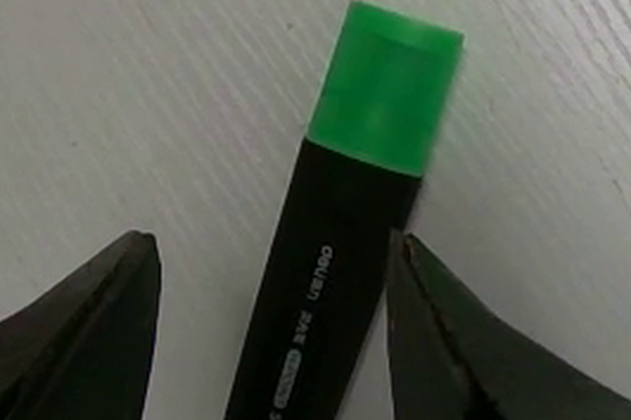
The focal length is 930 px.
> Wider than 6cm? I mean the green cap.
No
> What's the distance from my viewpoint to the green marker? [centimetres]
19.9cm
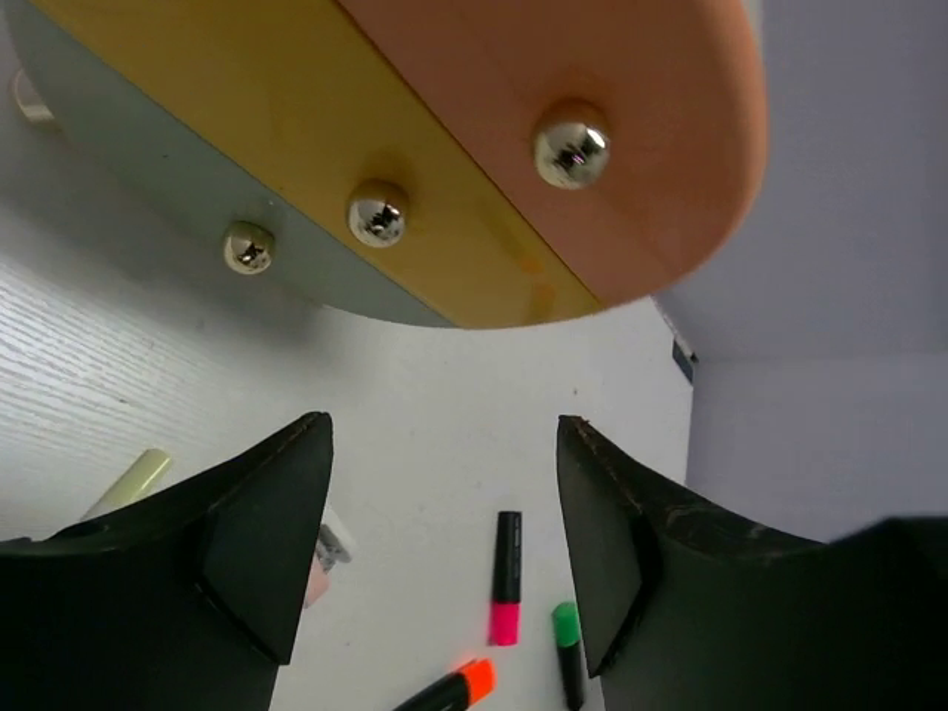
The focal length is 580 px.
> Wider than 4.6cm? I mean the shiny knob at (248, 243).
No
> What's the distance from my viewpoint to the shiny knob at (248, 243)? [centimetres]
24.3cm
